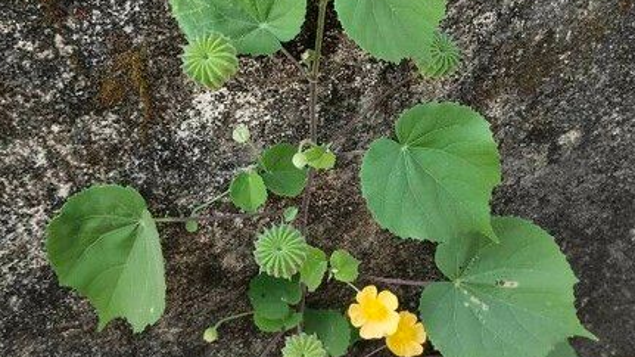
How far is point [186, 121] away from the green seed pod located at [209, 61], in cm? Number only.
4.5
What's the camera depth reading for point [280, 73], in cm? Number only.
47.3
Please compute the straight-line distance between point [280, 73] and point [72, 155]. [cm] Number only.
8.3
